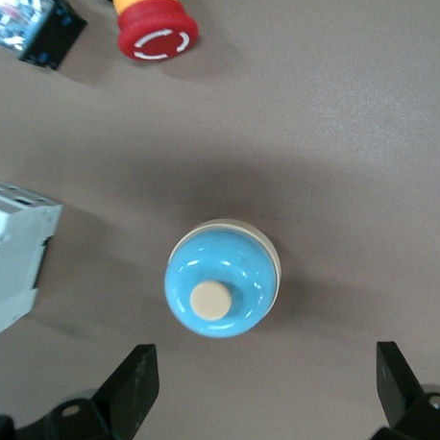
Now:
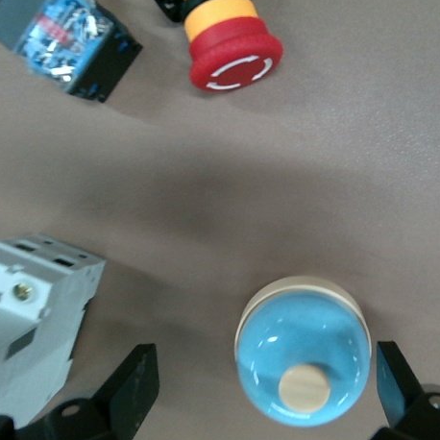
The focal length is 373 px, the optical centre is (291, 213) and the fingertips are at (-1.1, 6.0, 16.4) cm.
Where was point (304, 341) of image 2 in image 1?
[215, 264]
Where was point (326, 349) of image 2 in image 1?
[233, 272]
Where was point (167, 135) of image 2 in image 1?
[110, 99]
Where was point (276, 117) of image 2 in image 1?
[200, 84]
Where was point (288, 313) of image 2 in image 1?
[208, 244]
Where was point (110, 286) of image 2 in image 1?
[67, 227]
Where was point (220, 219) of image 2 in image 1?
[157, 170]
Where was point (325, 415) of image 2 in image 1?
[229, 325]
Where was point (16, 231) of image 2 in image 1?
out of view
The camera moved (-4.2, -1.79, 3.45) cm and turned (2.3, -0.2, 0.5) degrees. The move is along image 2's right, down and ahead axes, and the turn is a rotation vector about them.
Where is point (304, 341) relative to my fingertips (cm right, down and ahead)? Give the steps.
In image 1: (215, 264)
Lens distortion: small
Without the rotation = (215, 264) rotated by (-2.3, 0.2, -0.5) degrees = (216, 280)
Shift in x = 216 - 304 = -88 px
Pixels from centre = 216 - 291 = -75 px
Depth = (focal length * move right - pixels from centre * move ahead) / shift = (373 * (-4.2) - (-75) * 3.45) / (-88) = (-1566.6 - (-258.75)) / (-88) = -1307.85 / (-88) = 14.9 cm
Right of the camera = (x - centre x) * depth / focal length = (304 - 291) * 14.9 / 373 = 0.5 cm
Down from the camera = (y - centre y) * depth / focal length = (341 - 213) * 14.9 / 373 = 5.1 cm
From the fingertips = (right, down, depth) - fingertips = (0.5, 5.1, 14.9) - (-1.1, 6.0, 16.4) = (1.6, -0.9, -1.5) cm
Between the fingers? maybe
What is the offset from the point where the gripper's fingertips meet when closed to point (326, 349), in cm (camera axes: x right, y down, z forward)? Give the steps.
In image 1: (233, 272)
Lens distortion: small
Without the rotation = (233, 272) rotated by (-2.3, 0.2, -0.5) degrees = (235, 288)
Shift in x = 235 - 326 = -91 px
Pixels from centre = 235 - 291 = -56 px
Depth = (focal length * move right - pixels from centre * move ahead) / shift = (373 * (-4.2) - (-56) * 3.45) / (-91) = (-1566.6 - (-193.2)) / (-91) = -1373.4 / (-91) = 15.1 cm
Right of the camera = (x - centre x) * depth / focal length = (326 - 291) * 15.1 / 373 = 1.4 cm
Down from the camera = (y - centre y) * depth / focal length = (349 - 213) * 15.1 / 373 = 5.5 cm
From the fingertips = (right, down, depth) - fingertips = (1.4, 5.5, 15.1) - (-1.1, 6.0, 16.4) = (2.5, -0.5, -1.3) cm
Between the fingers? maybe
